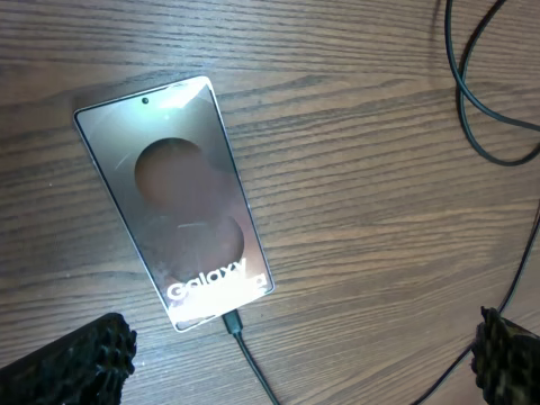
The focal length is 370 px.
<question>Please estimate how far the phone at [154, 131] lies ahead of the gripper tips along its pointing axis. Use inches.</question>
<answer>About 5.6 inches.</answer>
<question>pointing at the phone: required horizontal and vertical move
Use inches.</question>
<answer>3.5 inches left, 0.6 inches up.</answer>
